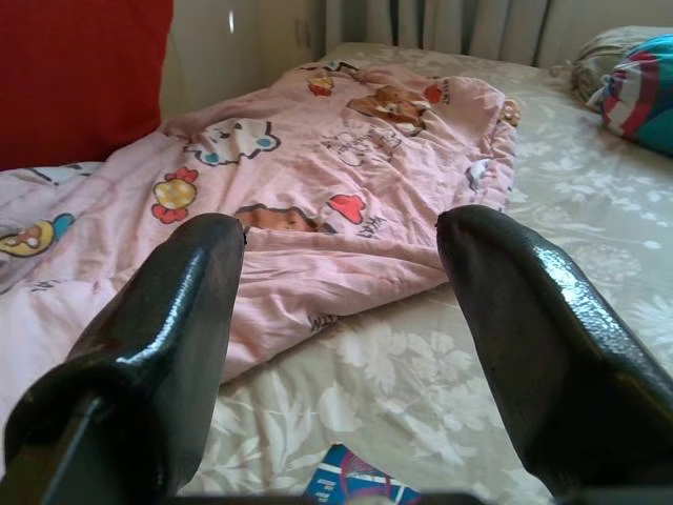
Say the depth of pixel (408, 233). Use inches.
24.2
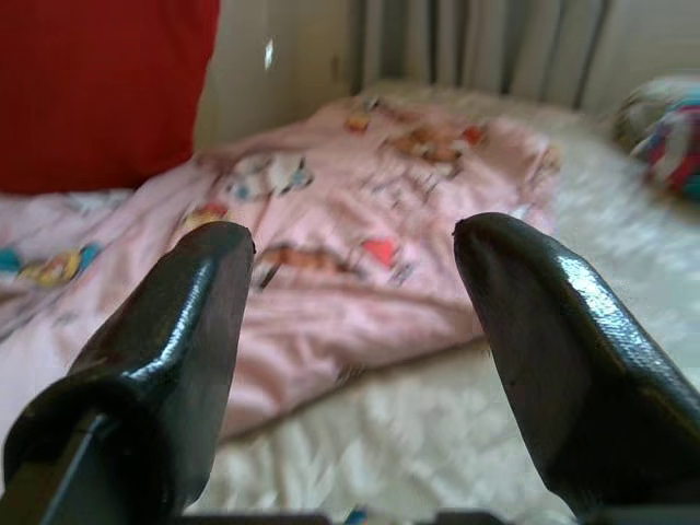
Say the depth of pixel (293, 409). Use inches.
18.3
